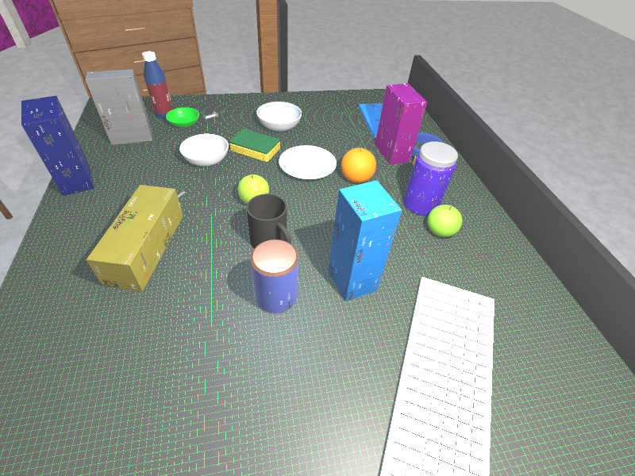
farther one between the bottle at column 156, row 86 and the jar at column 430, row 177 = bottle
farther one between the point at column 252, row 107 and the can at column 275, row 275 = point at column 252, row 107
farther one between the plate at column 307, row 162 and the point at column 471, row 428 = plate at column 307, row 162
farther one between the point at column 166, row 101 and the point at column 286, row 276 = point at column 166, row 101
